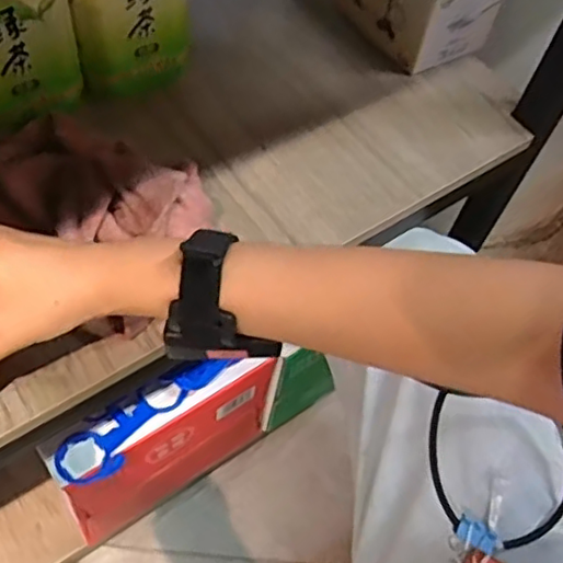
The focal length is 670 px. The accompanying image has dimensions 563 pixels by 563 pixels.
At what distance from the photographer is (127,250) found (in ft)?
1.17

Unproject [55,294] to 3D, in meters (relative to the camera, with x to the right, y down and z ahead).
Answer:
(-0.116, 0.006, 0.342)

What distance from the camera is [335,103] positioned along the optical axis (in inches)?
23.00

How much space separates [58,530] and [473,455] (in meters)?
0.47

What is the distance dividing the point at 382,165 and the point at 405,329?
26.5 centimetres

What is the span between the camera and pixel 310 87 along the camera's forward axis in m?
0.59

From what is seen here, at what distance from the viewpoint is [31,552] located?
2.321 feet

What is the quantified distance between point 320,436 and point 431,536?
405 mm

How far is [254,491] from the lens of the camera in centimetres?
83.0

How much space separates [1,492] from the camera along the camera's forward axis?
2.362 ft

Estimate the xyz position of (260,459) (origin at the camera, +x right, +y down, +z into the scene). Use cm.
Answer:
(-2.7, 22.1, 85.3)

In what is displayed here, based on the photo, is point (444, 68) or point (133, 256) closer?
point (133, 256)

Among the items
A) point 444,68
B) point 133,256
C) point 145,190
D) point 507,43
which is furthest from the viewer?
point 507,43

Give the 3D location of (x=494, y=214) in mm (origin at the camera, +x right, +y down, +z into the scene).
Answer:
(220, -70, 694)

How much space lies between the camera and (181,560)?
0.78 meters

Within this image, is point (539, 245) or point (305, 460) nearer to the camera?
point (305, 460)

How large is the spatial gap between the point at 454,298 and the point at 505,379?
0.146 ft

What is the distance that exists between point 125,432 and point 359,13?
17.24 inches

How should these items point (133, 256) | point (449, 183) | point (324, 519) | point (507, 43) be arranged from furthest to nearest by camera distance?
point (324, 519)
point (507, 43)
point (449, 183)
point (133, 256)

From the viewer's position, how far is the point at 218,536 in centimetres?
79.6

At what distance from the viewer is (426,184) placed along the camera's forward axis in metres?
0.54

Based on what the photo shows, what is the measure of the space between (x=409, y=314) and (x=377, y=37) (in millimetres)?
394

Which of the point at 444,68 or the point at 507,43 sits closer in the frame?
the point at 444,68
